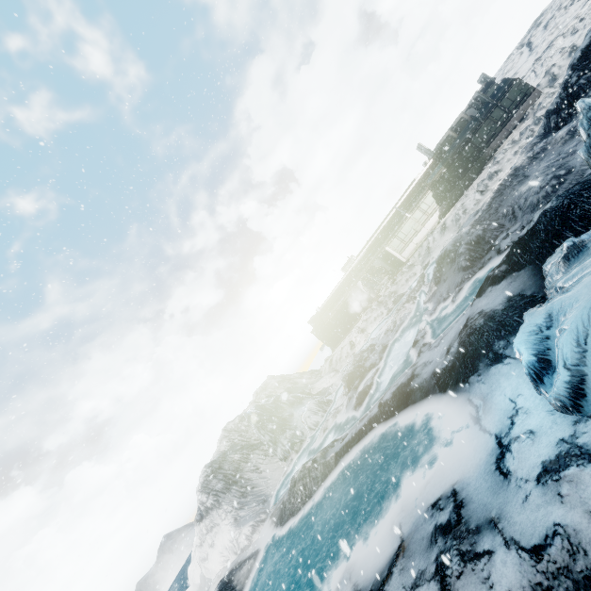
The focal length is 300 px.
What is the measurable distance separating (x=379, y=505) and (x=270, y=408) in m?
21.3

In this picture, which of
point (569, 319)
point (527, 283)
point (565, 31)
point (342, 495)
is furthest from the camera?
point (565, 31)

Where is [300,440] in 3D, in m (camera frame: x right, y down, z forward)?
(0.42, 11.75, 24.33)

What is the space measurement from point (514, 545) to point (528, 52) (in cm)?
5821

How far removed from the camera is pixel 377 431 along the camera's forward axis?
13.6m

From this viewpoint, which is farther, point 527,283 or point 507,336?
point 527,283

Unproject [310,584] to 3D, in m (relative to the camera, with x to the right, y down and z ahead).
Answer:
(0.55, 10.21, 10.56)

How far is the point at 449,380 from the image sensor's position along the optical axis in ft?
34.9

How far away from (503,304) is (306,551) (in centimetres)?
1233

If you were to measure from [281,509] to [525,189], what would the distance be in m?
21.3

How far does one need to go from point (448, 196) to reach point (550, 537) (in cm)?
3189

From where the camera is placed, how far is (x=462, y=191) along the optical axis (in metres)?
30.4

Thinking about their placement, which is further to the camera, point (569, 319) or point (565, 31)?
point (565, 31)

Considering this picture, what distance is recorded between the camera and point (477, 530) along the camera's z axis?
5788 mm

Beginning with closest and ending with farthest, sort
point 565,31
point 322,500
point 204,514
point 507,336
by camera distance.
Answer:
point 507,336 → point 322,500 → point 204,514 → point 565,31

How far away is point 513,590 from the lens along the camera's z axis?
14.9 feet

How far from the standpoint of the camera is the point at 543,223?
10.3 meters

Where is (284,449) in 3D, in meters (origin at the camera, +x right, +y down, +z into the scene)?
(-0.91, 12.88, 25.18)

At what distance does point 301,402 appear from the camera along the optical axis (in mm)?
29221

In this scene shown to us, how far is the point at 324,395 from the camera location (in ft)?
95.0

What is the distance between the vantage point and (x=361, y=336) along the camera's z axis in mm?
30261

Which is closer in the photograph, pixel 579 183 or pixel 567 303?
pixel 567 303

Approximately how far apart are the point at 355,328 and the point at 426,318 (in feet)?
50.5
